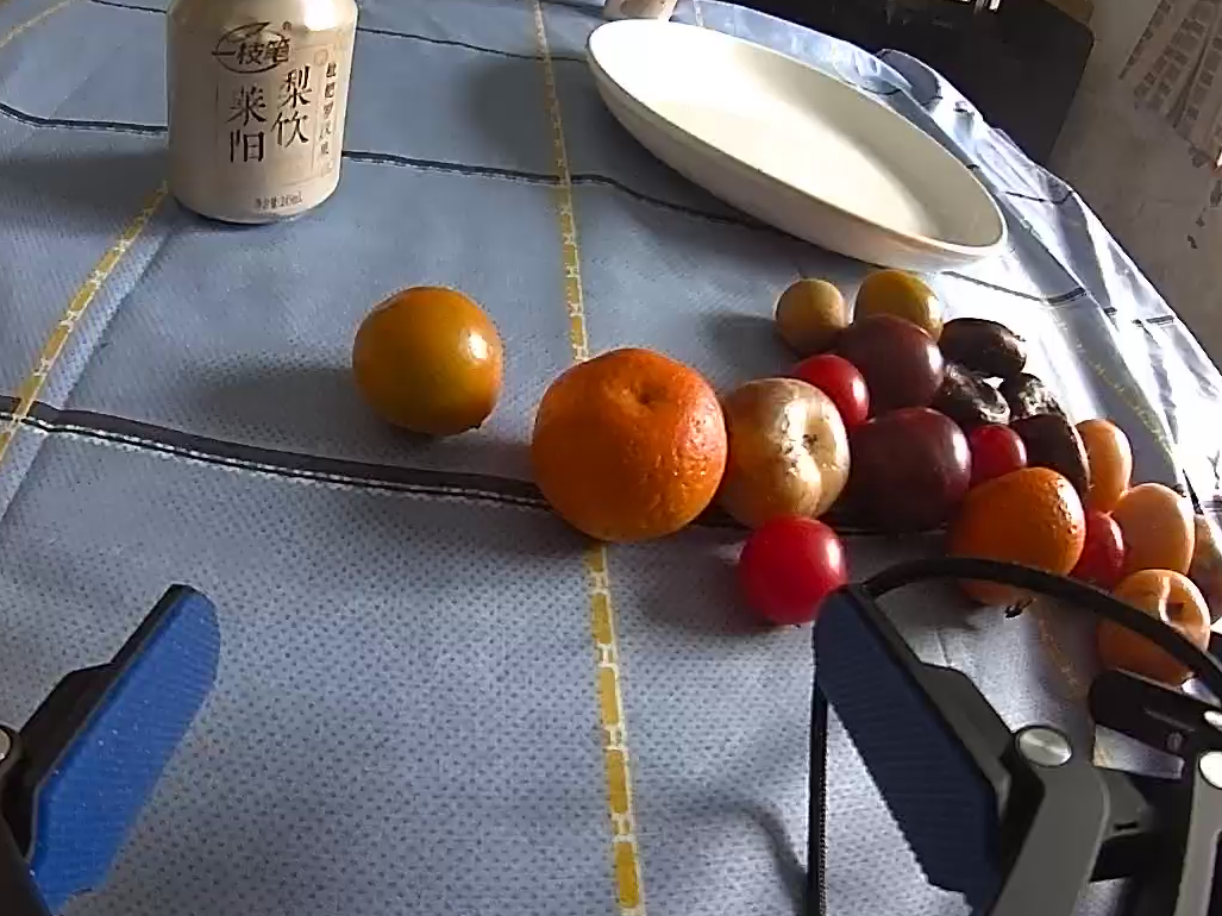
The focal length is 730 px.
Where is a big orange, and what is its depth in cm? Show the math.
Pixel: (627, 435)
Edge pixels: (532, 444), (726, 444)
Apparent size = 726 - 532 = 194 px
True size ≈ 4.5 cm
Distance = focal length × true size / apparent size = 730 × 4.5 / 194 = 16.9 cm
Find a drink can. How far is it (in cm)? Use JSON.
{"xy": [263, 22], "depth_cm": 19.0}
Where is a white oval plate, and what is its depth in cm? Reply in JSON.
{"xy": [793, 145], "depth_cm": 40.2}
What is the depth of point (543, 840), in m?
0.119
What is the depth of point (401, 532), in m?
0.168
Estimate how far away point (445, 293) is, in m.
0.183
